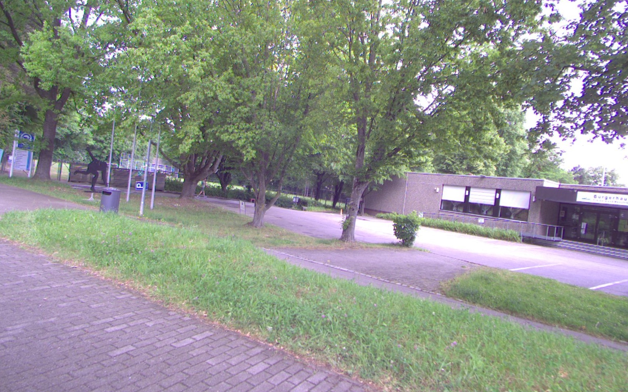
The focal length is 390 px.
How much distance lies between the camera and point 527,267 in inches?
598

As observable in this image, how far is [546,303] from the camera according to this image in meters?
9.26

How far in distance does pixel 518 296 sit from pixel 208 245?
7.35 meters

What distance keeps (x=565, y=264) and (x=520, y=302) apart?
1049cm

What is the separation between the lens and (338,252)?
13337 millimetres

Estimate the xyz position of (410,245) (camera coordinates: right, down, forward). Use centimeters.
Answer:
(408, 204, 1637)

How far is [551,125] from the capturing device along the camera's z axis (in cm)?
857

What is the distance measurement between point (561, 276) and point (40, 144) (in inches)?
1065

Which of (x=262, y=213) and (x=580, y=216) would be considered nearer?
(x=262, y=213)

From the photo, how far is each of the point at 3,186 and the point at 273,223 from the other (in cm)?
1318

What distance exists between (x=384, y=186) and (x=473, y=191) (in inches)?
383

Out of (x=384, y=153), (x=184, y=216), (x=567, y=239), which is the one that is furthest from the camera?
(x=567, y=239)

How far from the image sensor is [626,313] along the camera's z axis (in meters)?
9.10

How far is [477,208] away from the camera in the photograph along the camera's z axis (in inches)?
1438

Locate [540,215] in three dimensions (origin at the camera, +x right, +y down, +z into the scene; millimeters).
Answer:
(15805, 1316, 26581)

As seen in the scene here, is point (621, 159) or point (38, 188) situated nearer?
point (621, 159)

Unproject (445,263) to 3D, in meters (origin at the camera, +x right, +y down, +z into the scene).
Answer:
(4.60, 2.28, 13.48)

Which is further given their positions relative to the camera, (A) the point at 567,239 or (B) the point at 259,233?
(A) the point at 567,239

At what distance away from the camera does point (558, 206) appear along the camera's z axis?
92.2 feet

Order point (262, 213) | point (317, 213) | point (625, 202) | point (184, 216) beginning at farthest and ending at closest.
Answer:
point (317, 213) > point (625, 202) > point (184, 216) > point (262, 213)

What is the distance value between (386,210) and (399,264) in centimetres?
2646

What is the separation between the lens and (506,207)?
3453 centimetres

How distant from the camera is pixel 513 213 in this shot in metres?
28.5
